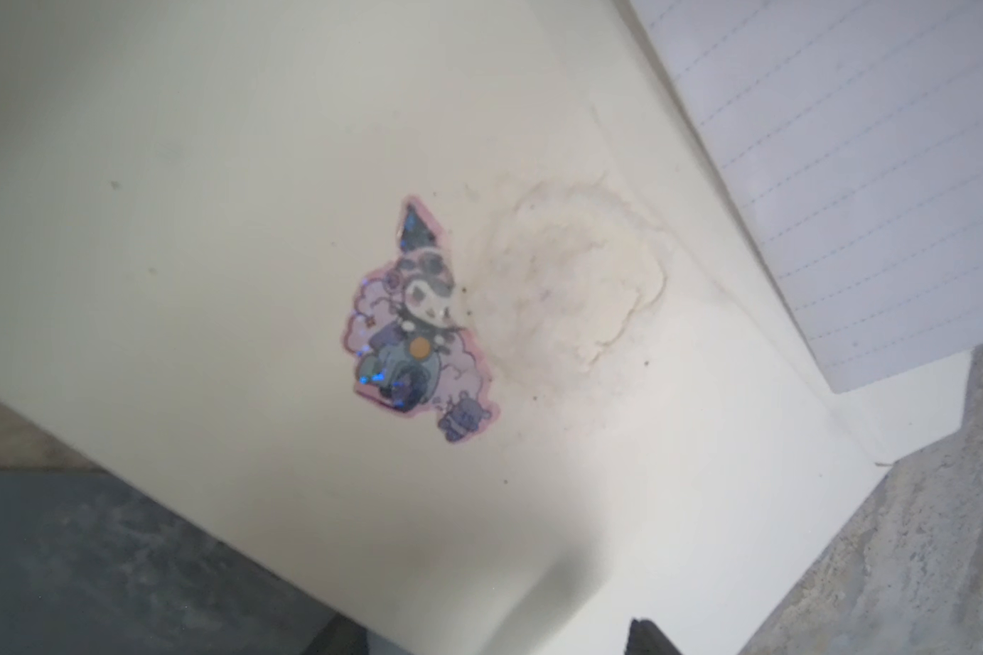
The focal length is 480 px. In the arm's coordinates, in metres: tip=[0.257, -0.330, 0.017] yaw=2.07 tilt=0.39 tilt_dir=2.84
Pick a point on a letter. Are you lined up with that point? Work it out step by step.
Letter: at (947, 165)
Going straight down, the gripper lands at: (480, 604)
Error right in the picture ≈ 0.085 m
Error up in the picture ≈ 0.085 m
Picture right, in the arm's axes = (cos(yaw), sin(yaw)) = (cos(2.07), sin(2.07)) = (-0.479, 0.878)
Picture up, in the arm's axes = (-sin(yaw), cos(yaw)) = (-0.878, -0.479)
Move = error right · picture right + error up · picture up = 0.085 · (-0.479, 0.878) + 0.085 · (-0.878, -0.479) = (-0.115, 0.034) m
Target = tip + move = (0.257, -0.330) + (-0.115, 0.034) = (0.142, -0.296) m
Length of the move = √((-0.115)² + 0.034²) = 0.120 m
Lined up (within 0.02 m)? 0.120 ≥ 0.02, so no
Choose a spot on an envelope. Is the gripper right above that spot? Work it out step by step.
Envelope: at (135, 204)
Going straight down, the gripper lands at: (480, 604)
Error right in the picture ≈ -0.053 m
Error up in the picture ≈ 0.077 m
Picture right, in the arm's axes = (cos(yaw), sin(yaw)) = (cos(2.07), sin(2.07)) = (-0.479, 0.878)
Picture up, in the arm's axes = (-sin(yaw), cos(yaw)) = (-0.878, -0.479)
Move = error right · picture right + error up · picture up = -0.053 · (-0.479, 0.878) + 0.077 · (-0.878, -0.479) = (-0.042, -0.083) m
Target = tip + move = (0.257, -0.330) + (-0.042, -0.083) = (0.215, -0.413) m
Length of the move = √((-0.042)² + (-0.083)²) = 0.093 m
Lined up (within 0.02 m)? 0.093 ≥ 0.02, so no
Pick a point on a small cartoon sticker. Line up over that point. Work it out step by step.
Small cartoon sticker: at (417, 328)
Going straight down, the gripper lands at: (480, 604)
Error right in the picture ≈ -0.012 m
Error up in the picture ≈ 0.058 m
Picture right, in the arm's axes = (cos(yaw), sin(yaw)) = (cos(2.07), sin(2.07)) = (-0.479, 0.878)
Picture up, in the arm's axes = (-sin(yaw), cos(yaw)) = (-0.878, -0.479)
Move = error right · picture right + error up · picture up = -0.012 · (-0.479, 0.878) + 0.058 · (-0.878, -0.479) = (-0.045, -0.038) m
Target = tip + move = (0.257, -0.330) + (-0.045, -0.038) = (0.212, -0.368) m
Length of the move = √((-0.045)² + (-0.038)²) = 0.059 m
Lined up before moving (within 0.02 m)? 0.059 ≥ 0.02, so no
